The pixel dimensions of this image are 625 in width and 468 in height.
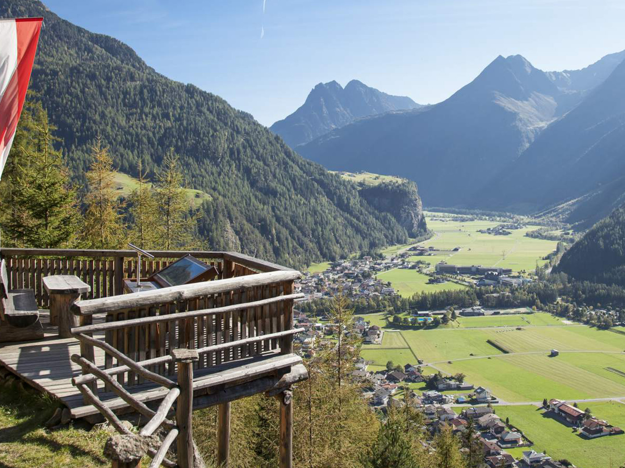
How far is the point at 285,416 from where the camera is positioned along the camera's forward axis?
8.47 m

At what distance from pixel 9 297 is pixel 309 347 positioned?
18347mm

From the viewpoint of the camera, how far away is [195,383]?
21.3 feet

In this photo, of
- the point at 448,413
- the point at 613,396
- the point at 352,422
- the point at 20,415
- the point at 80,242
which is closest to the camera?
the point at 20,415

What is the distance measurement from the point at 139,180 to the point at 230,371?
27.0 m

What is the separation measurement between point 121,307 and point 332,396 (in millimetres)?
12451

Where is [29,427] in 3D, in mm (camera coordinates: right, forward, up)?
(-4038, 7580, -2804)

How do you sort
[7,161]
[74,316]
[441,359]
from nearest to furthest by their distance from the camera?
[74,316]
[7,161]
[441,359]

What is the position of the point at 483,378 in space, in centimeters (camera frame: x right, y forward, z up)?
(2107, 5789, -1781)

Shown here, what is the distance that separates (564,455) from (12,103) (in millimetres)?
45565

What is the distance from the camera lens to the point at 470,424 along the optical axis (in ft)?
91.3

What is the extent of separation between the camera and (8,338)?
33.1 feet

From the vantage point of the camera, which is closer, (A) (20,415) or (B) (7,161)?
(A) (20,415)

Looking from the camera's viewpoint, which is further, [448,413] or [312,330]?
[312,330]

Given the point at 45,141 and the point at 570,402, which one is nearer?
the point at 45,141

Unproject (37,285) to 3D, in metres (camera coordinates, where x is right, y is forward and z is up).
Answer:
(-6.61, 12.74, -1.25)

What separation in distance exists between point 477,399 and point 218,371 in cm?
5048

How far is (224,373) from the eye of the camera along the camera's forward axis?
6.93 meters

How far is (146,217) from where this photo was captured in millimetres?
28249

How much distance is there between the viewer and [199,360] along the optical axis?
7091 mm

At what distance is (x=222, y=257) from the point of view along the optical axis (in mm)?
11568

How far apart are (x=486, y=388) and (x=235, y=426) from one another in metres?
47.8

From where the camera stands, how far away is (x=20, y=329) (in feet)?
33.0
